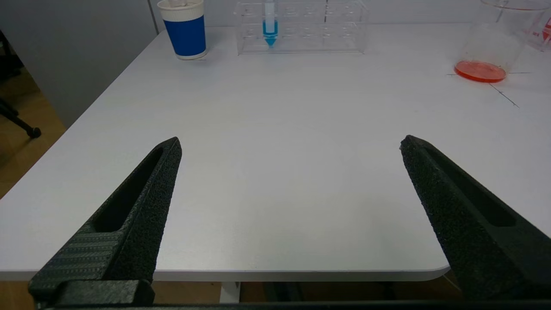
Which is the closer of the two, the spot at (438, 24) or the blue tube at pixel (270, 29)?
The blue tube at pixel (270, 29)

